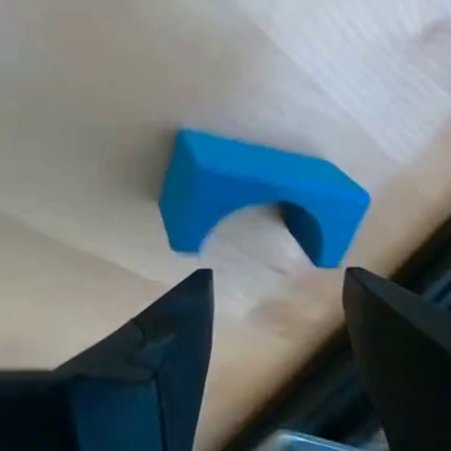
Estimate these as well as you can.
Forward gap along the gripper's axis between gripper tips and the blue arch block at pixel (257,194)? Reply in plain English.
Along the gripper's pointing direction, the blue arch block at pixel (257,194) lies ahead of the fingertips by 20 millimetres.
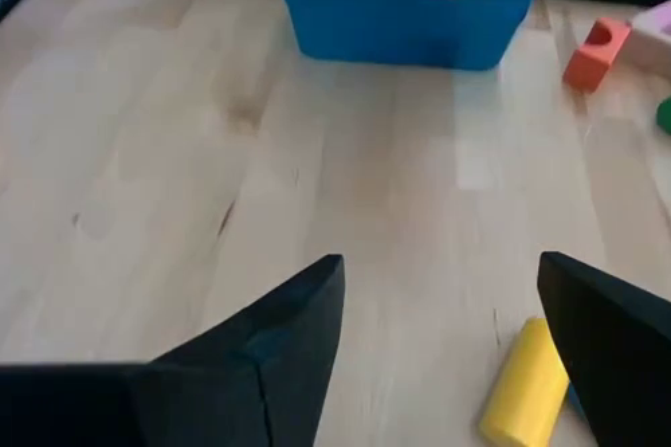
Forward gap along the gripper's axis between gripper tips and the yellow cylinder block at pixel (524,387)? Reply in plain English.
Along the gripper's pointing direction, the yellow cylinder block at pixel (524,387) lies ahead of the fingertips by 59 millimetres.
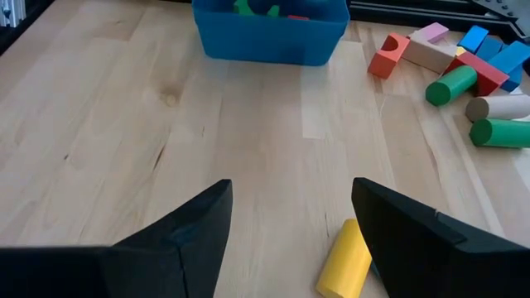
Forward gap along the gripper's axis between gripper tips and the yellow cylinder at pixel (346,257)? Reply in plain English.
Along the gripper's pointing direction, the yellow cylinder at pixel (346,257) lies ahead of the fingertips by 61 millimetres.
